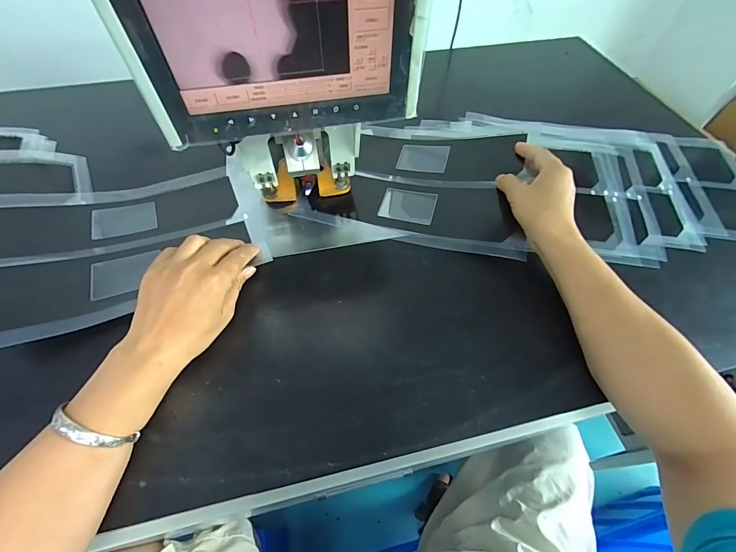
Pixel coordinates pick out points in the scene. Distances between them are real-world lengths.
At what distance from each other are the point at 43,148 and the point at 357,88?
0.469 m

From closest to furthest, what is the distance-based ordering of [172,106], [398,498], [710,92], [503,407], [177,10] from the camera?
[177,10] < [172,106] < [503,407] < [398,498] < [710,92]

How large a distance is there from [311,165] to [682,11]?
155.1cm

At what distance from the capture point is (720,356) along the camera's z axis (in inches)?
13.97

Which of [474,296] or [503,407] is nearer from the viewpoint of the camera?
[503,407]

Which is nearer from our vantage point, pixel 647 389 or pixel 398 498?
pixel 647 389

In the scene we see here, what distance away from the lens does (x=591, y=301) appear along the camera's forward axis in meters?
0.318

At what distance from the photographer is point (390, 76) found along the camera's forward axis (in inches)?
11.36

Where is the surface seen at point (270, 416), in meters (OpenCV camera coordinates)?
(-0.086, 0.124, 0.306)

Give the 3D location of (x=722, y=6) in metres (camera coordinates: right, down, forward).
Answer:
(1.067, -0.813, 1.058)

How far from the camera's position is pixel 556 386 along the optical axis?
1.064 feet

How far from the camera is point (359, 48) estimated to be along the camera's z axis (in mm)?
266

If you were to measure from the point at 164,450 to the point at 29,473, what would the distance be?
8.3 cm

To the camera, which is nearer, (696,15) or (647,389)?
(647,389)

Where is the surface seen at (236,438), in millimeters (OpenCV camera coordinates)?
(-113, 138, 296)

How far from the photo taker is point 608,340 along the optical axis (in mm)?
307

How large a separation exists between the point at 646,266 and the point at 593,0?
1534 millimetres

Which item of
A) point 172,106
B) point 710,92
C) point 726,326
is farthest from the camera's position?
point 710,92

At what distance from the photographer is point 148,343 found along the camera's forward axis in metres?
0.290

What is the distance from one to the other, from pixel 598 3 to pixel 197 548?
195.9cm

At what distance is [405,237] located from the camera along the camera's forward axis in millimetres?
421

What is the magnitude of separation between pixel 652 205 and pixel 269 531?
3.495 ft

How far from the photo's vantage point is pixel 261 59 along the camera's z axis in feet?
0.848
